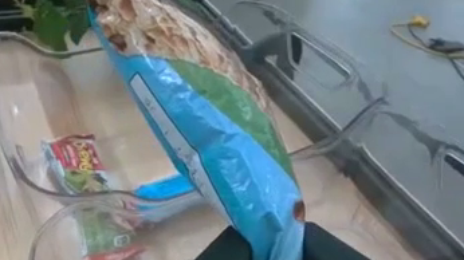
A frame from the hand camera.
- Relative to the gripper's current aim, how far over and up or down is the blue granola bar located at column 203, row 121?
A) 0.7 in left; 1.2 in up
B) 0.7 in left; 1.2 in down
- A)
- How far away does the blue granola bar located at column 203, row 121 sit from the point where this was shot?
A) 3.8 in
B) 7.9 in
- A)
